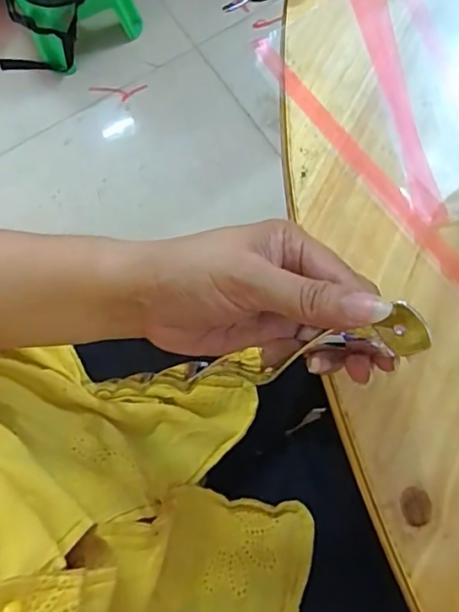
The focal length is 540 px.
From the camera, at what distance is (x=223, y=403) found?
0.429 metres

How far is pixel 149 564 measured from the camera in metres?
0.342

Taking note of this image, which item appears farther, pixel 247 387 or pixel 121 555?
pixel 247 387

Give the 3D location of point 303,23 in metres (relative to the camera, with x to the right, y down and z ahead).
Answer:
(0.047, -0.181, 0.321)

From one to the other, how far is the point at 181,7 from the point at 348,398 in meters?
1.261

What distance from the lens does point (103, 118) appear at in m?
1.180

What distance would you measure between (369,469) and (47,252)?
193mm

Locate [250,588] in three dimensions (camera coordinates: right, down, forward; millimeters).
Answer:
(15, 184, 384)

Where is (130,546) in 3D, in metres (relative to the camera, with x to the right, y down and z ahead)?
(-0.057, 0.138, 0.339)

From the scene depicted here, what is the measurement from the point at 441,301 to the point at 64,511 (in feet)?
0.742

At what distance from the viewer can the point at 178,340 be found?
10.12 inches

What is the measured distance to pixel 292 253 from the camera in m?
0.239

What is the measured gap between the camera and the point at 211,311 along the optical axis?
0.739 ft

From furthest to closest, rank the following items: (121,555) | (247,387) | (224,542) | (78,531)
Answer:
(247,387)
(224,542)
(121,555)
(78,531)

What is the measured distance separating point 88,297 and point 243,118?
3.309 feet

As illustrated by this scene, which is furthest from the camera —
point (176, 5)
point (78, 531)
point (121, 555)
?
point (176, 5)

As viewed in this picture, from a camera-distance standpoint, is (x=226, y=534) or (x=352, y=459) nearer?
(x=352, y=459)

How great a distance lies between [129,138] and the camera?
47.54 inches

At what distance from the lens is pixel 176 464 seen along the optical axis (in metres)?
0.401

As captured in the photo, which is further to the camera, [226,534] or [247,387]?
[247,387]

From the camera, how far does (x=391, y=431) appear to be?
0.278 metres

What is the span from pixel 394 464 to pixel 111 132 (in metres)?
1.098

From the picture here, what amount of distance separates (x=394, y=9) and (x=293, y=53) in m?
0.077
